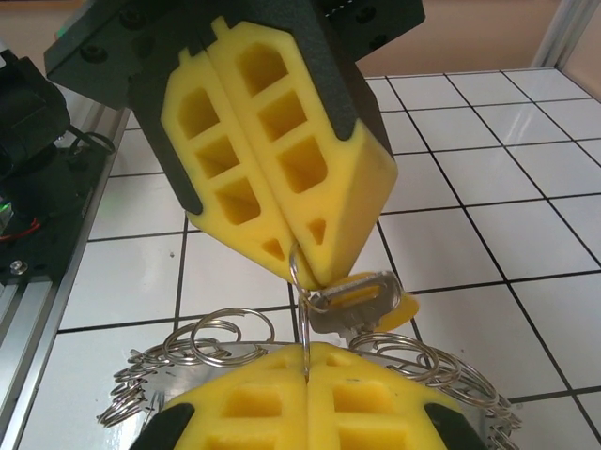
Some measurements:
Judge whether the surface at <55, 392> lies more than 20cm away from the camera.
Answer: yes
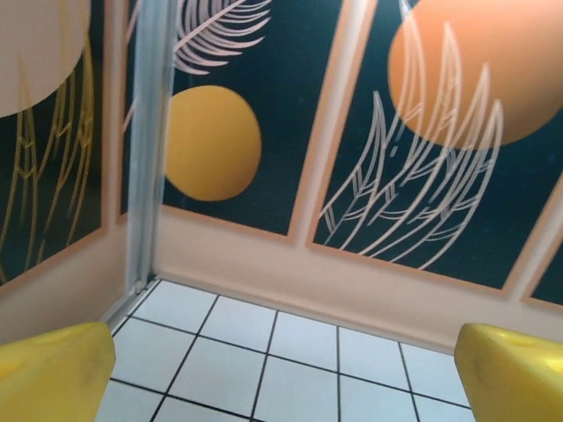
Judge whether the surface at <304, 272> lies more than 100cm away from the camera.
Answer: no
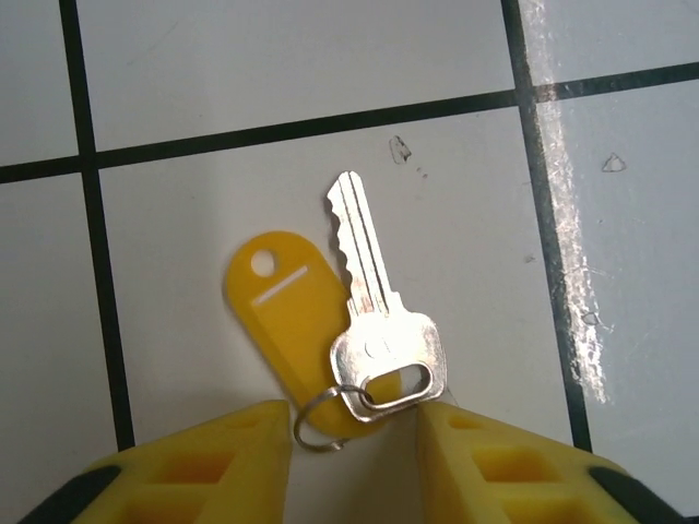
Judge whether the surface at <655, 266> lies more than 15cm away from the camera.
Answer: no
